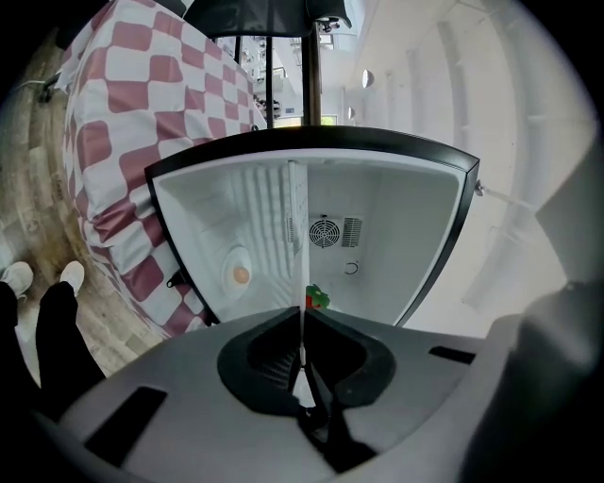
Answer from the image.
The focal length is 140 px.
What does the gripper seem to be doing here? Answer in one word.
Reaching
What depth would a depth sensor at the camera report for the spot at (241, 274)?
I'd say 375 millimeters.
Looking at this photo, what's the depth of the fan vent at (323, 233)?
369 millimeters or so.
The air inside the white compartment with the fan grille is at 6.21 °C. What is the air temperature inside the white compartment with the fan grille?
The air inside the compartment is at 6.21 °C.
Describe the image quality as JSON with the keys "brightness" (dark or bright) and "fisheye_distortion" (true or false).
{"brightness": "bright", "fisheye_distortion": true}
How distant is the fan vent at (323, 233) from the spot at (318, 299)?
My estimate is 239 millimeters.
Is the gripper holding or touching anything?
A small red and green object is right by the gripper's tips, but it isn't clear whether it is being held.
